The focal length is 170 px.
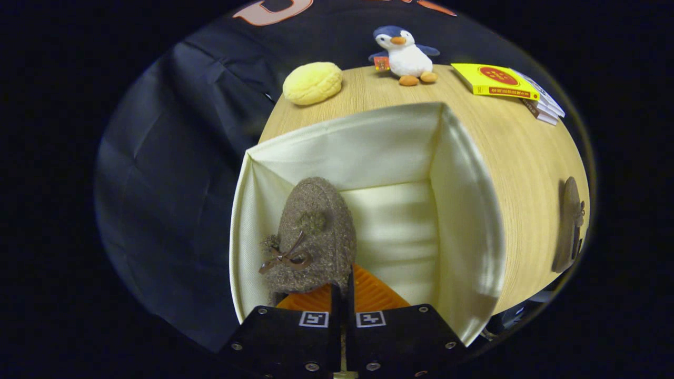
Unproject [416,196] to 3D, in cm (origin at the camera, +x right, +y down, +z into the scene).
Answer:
(10.9, -0.1, 24.0)

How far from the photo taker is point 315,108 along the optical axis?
40.5 centimetres

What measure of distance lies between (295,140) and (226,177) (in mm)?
708

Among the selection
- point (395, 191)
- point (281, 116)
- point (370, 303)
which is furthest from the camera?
point (281, 116)

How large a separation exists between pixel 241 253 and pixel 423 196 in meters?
0.245

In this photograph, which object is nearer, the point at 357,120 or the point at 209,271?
the point at 357,120

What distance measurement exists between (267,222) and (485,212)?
198mm

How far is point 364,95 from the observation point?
36.9 cm

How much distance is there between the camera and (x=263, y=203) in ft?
0.580

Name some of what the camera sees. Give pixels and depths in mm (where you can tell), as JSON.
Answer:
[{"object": "plush penguin", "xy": [405, 53]}, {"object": "table", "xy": [522, 173]}, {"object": "yellow bun-shaped toy", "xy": [313, 82], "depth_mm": 324}]

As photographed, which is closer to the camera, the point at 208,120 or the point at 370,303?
the point at 370,303

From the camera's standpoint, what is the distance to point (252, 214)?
0.160 m

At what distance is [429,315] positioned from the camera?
0.056 m

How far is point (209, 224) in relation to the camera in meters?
0.547

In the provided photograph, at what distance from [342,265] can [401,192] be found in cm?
17.0

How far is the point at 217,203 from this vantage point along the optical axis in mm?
604

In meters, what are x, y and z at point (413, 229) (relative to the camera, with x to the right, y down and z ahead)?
(0.101, 0.054, 0.230)

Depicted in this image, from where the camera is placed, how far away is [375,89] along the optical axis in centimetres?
36.6
